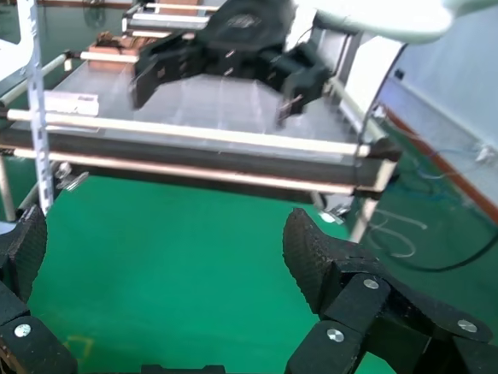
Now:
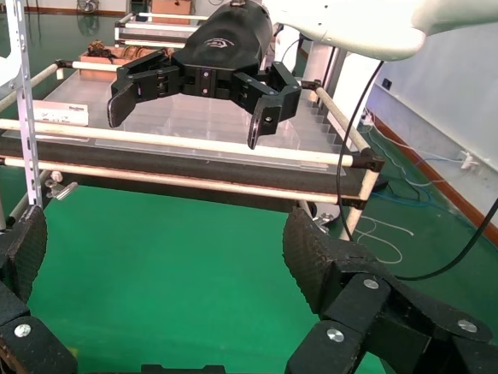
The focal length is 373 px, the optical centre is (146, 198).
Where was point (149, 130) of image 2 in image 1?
[160, 120]
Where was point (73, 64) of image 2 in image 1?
[82, 55]
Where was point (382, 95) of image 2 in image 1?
[393, 86]
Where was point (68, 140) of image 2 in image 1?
[77, 131]
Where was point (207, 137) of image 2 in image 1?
[219, 127]
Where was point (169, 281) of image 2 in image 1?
[182, 273]
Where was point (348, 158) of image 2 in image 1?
[365, 148]
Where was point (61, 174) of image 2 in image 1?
[70, 165]
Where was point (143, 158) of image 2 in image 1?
[154, 149]
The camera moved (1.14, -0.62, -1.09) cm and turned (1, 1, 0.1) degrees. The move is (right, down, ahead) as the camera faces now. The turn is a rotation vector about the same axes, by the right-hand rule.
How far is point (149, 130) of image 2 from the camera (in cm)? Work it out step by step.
Same point in image 1: (160, 120)
Lens distortion: small
With the camera's turn undone = (160, 120) rotated by (-1, -1, -0.1) degrees = (153, 127)
Shift in x = 153 - 149 = 4 px, too small to triangulate
Estimated depth ~ 117.6 cm
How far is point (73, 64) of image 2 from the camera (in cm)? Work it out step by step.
Same point in image 1: (82, 55)
Lens distortion: small
With the camera's turn undone = (82, 55) rotated by (-1, -1, -0.1) degrees = (75, 62)
Shift in x = 75 - 73 = 2 px, too small to triangulate
Estimated depth ~ 150.1 cm
